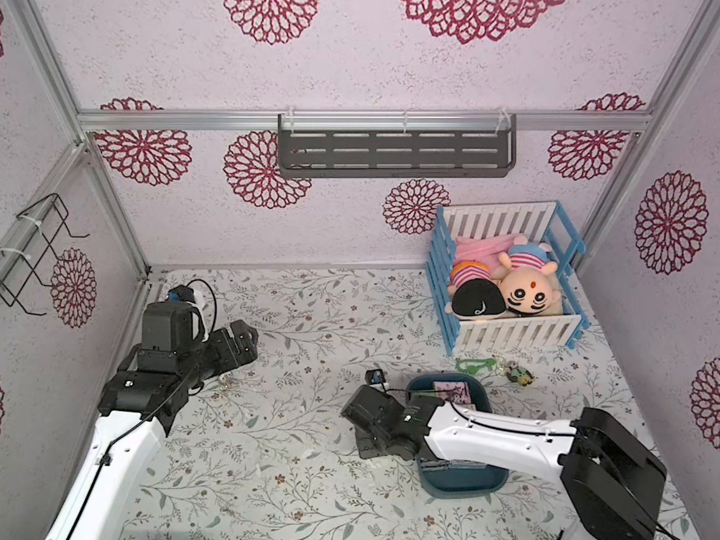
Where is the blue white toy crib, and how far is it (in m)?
(548, 222), 1.126 m
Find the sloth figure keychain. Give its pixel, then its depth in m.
(521, 375), 1.009 m
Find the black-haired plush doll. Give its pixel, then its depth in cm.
(476, 296), 101.6 cm
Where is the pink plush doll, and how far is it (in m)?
(479, 256), 1.139 m
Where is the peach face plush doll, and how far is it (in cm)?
(525, 272), 104.2 cm
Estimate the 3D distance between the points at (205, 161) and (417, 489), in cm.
83.7
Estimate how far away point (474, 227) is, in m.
1.12
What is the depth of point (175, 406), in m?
0.54
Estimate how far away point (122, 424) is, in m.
0.49
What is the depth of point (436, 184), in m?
1.11
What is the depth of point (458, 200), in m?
1.14
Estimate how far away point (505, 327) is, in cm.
101.4
